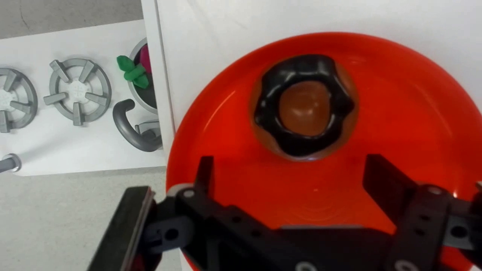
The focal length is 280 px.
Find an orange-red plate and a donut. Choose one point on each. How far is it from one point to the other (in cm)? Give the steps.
Orange-red plate: at (406, 124), depth ~ 16.3 cm
Donut: at (304, 108), depth ~ 14.8 cm
Offset across the image ~ 6.4 cm
Depth offset = 16.3 - 14.8 = 1.5 cm
Distance = sqrt(offset across the image**2 + depth offset**2) = sqrt(6.4**2 + 1.5**2) = 6.6 cm
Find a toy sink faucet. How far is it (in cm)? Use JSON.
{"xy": [130, 129], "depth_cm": 42.9}
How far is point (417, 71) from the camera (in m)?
0.15
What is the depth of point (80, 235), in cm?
118.1
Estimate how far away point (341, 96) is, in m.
0.14
